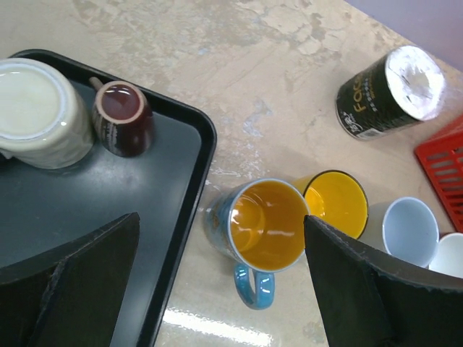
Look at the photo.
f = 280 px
Q1. To grab the red basket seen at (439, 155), do I steer left or right? Reply in plain English.
A1. Right!

Q2. how much to nudge the hand left or right for the dark can seen at (394, 95)
Reply in plain English.
A2. From here, 7.9 inches to the right.

Q3. From fingertips to the yellow mug seen at (335, 196), what's the distance? Reply in plain English.
A3. Looks like 9.8 inches.

Q4. How far must the end effector move forward until its tips are level with the red basket? Reply in plain English.
A4. 8.9 inches forward.

Q5. Going 5 inches along the direction the fingers point: short of the dark can seen at (394, 95) still? Yes or no?
A5. yes

